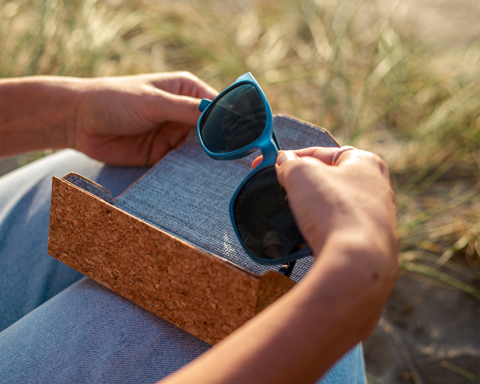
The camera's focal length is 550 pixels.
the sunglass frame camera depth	35.6cm.
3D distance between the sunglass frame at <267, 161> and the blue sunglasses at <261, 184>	1.6cm.
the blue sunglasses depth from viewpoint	35.4cm.
